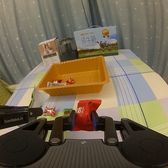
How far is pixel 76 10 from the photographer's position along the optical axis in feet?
1.895

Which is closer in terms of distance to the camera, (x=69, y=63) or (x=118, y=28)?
(x=69, y=63)

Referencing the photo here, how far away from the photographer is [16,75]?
3.428 ft

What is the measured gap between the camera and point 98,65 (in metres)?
0.462

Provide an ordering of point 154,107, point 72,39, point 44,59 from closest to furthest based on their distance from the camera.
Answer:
1. point 154,107
2. point 72,39
3. point 44,59

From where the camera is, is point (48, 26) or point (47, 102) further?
point (48, 26)

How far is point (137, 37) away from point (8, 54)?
1.420 metres

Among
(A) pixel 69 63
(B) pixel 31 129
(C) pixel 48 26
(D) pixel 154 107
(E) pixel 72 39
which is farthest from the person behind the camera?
(C) pixel 48 26

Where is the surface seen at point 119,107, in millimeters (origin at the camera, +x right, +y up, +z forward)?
(109, -73, 277)

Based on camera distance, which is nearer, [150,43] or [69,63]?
[69,63]

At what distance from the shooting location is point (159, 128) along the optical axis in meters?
0.180

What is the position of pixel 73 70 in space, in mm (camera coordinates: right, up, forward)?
(-55, 69, 493)

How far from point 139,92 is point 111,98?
11.4cm

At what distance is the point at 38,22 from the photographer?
2.229 ft

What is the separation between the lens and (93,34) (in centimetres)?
55.8

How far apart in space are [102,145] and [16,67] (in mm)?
1303

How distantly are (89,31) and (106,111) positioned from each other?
0.495m

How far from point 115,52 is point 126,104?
442 mm

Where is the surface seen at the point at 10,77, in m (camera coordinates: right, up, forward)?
(-1.034, 0.114, 1.075)

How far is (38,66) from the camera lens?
0.745m

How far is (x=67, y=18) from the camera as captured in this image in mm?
721

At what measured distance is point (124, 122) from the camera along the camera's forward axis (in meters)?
0.079

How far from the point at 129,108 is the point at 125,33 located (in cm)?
69.6
